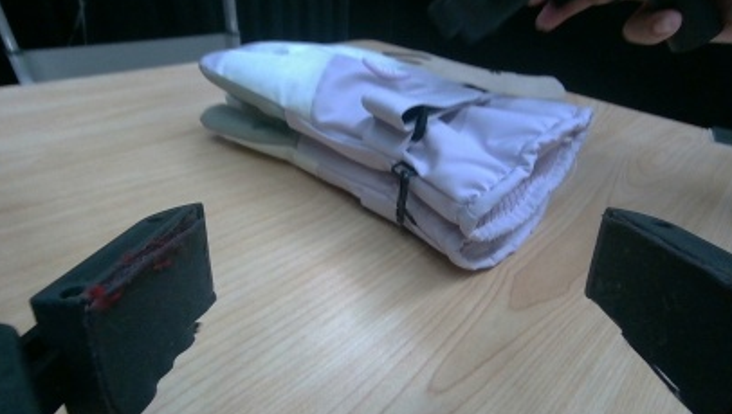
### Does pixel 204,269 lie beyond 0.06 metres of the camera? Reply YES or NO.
YES

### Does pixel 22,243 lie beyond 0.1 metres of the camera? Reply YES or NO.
YES

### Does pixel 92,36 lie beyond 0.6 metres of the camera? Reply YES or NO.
YES

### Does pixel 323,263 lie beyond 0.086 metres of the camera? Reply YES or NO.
YES

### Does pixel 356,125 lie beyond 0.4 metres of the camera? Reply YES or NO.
NO

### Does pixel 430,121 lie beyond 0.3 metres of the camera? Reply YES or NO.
NO

